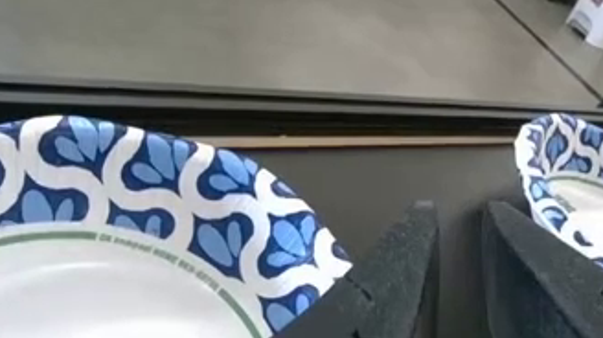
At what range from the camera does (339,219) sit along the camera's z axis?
31.7cm

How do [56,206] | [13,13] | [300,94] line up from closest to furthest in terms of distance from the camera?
[56,206] → [300,94] → [13,13]

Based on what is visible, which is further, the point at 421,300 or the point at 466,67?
the point at 466,67

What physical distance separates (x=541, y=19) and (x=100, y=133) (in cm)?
348.5

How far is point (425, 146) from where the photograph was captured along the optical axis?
39.8 cm

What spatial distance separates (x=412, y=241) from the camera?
0.279 feet

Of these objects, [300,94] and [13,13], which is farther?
[13,13]

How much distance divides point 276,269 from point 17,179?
0.332ft

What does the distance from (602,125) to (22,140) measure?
0.485 metres

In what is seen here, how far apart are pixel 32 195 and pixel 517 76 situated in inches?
101.63

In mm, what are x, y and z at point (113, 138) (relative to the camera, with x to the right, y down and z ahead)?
(-72, -12, 249)

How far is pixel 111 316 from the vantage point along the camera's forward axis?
0.788 ft

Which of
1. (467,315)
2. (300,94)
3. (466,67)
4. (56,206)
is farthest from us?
(466,67)

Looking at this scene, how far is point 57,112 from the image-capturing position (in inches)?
11.13

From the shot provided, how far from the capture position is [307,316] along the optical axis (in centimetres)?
6.7

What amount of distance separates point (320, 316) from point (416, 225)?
31 mm

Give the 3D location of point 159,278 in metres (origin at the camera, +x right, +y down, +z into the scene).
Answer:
(-0.055, 0.043, 0.256)

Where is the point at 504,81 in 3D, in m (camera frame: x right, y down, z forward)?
(0.873, -0.374, 2.450)

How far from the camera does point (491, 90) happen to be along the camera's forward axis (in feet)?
7.695

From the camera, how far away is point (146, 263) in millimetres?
258

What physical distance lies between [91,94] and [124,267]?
86mm

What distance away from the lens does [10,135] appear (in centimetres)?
23.3

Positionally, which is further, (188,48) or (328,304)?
(188,48)
